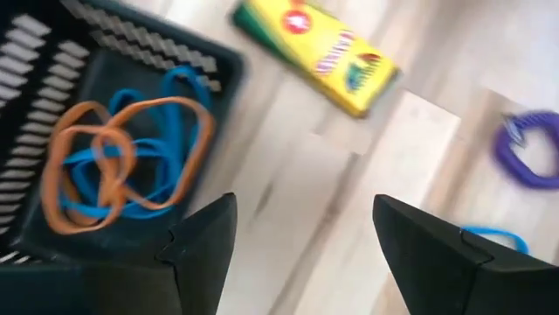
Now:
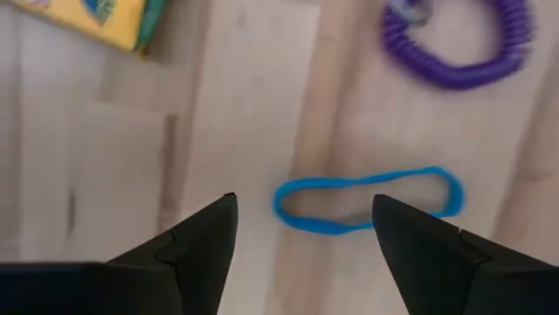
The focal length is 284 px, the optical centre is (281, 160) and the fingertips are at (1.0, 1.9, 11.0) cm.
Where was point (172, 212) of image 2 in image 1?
[333, 217]
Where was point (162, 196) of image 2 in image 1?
[330, 204]
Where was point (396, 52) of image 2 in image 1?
[502, 157]
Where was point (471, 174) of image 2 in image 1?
[535, 241]
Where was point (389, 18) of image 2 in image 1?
[502, 134]
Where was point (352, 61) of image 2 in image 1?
[471, 156]
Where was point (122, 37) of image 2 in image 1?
[357, 103]
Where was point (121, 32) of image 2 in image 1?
[358, 101]
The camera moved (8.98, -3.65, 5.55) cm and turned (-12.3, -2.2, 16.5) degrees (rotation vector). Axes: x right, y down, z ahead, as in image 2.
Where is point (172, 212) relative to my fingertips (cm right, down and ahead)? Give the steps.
Same point in image 1: (333, 217)
Lens distortion: small
Without the rotation = (333, 217) rotated by (12.3, 2.2, -16.5) degrees = (349, 138)
Parallax in x = 349 - 172 = 177 px
Pixels from centre = 349 - 281 = 68 px
Depth = (focal length * move right - pixels from centre * move ahead) / parallax = (284 * 8.98 - 68 * 5.55) / 177 = (2550.32 - 377.4) / 177 = 2172.92 / 177 = 12.3 cm
Right of the camera = (x - centre x) * depth / focal length = (172 - 281) * 12.3 / 284 = -4.7 cm
Down from the camera = (y - centre y) * depth / focal length = (212 - 160) * 12.3 / 284 = 2.3 cm
Offset = (right, down, depth) - fingertips = (-4.7, 2.3, 12.3) - (1.0, 1.9, 11.0) = (-5.7, 0.4, 1.3) cm
Is that point where the fingertips would close? no
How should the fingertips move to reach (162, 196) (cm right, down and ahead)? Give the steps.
Same point in image 1: (330, 204)
Lens distortion: small
Without the rotation = (330, 204) rotated by (12.3, 2.2, -16.5) degrees = (343, 126)
Parallax in x = 343 - 162 = 181 px
Pixels from centre = 343 - 281 = 62 px
Depth = (focal length * move right - pixels from centre * move ahead) / parallax = (284 * 8.98 - 62 * 5.55) / 181 = (2550.32 - 344.1) / 181 = 2206.22 / 181 = 12.2 cm
Right of the camera = (x - centre x) * depth / focal length = (162 - 281) * 12.2 / 284 = -5.1 cm
Down from the camera = (y - centre y) * depth / focal length = (196 - 160) * 12.2 / 284 = 1.5 cm
Offset = (right, down, depth) - fingertips = (-5.1, 1.5, 12.2) - (1.0, 1.9, 11.0) = (-6.1, -0.4, 1.2) cm
Is that point where the fingertips would close? no
